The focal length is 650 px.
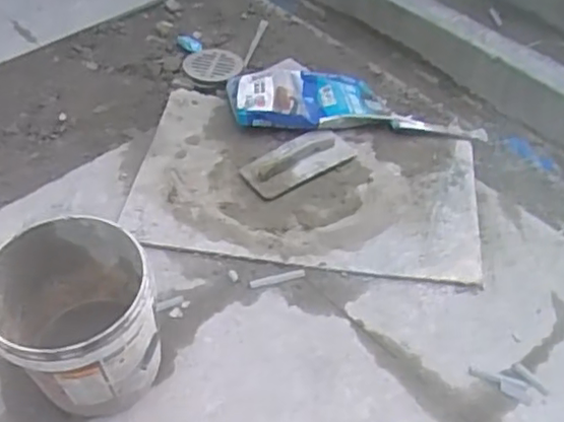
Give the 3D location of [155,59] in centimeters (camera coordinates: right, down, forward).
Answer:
(-39.9, -48.1, 204.7)

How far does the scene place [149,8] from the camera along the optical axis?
217.8 cm

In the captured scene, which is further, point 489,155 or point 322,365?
point 489,155

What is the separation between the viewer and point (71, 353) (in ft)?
3.49

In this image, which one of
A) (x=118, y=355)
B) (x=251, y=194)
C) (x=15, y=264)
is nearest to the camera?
(x=118, y=355)

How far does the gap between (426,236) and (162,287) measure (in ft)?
2.08

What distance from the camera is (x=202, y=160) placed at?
1.70m

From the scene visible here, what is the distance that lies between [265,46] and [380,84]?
40.5 centimetres

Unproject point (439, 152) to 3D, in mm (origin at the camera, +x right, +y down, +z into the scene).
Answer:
(406, -151, 1670)

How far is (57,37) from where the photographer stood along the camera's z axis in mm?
2070

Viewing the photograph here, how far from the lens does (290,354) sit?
4.537ft

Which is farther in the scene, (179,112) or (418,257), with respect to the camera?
(179,112)

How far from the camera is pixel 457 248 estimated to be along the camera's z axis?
1518mm

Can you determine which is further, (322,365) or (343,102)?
(343,102)

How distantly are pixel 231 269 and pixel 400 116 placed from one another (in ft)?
2.12

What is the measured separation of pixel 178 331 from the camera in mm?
1444

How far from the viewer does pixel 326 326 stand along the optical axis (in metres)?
1.42

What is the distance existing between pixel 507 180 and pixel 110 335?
1.09 m

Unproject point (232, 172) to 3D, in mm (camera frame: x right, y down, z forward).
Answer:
(-129, -99, 1682)

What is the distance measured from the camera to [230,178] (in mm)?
1677

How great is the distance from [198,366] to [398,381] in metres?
0.42

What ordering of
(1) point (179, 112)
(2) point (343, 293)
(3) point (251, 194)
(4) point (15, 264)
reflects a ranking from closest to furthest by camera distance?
(4) point (15, 264)
(2) point (343, 293)
(3) point (251, 194)
(1) point (179, 112)

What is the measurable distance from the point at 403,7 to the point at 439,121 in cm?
43.6
